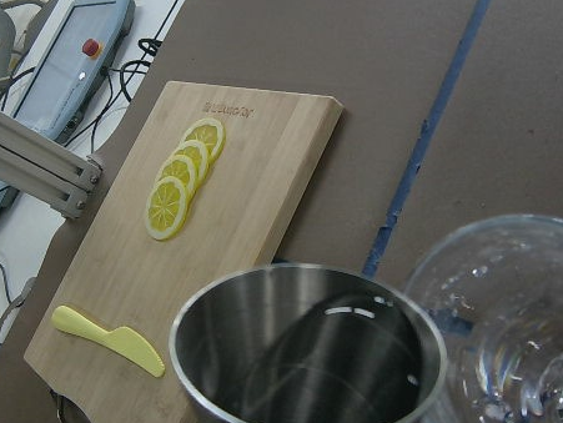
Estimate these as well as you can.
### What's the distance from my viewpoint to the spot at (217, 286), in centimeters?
20.1 centimeters.

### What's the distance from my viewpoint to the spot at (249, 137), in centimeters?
51.3 centimeters.

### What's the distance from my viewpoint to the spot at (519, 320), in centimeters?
19.0 centimeters.

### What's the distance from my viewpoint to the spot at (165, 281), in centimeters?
50.0 centimeters.

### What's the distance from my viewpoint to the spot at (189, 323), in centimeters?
19.4 centimeters.

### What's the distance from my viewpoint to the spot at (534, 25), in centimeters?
41.2 centimeters.

